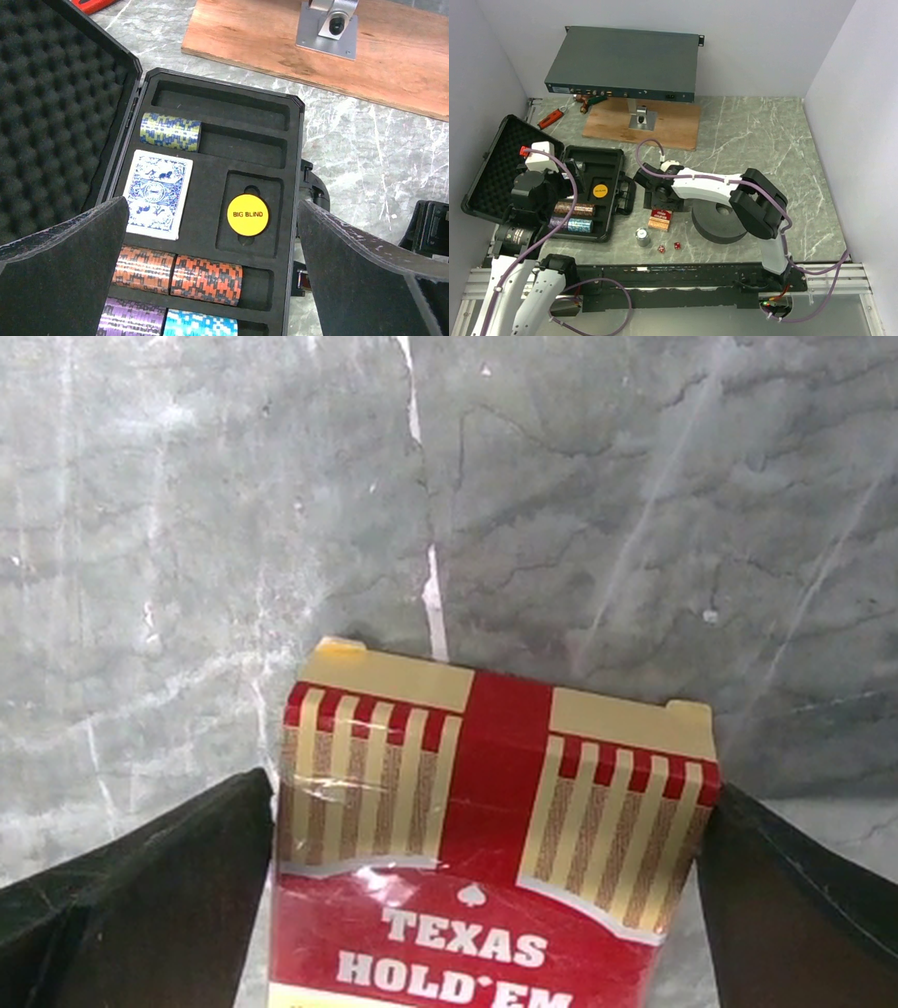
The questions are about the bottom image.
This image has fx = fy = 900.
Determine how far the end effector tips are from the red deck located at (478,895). 17 millimetres
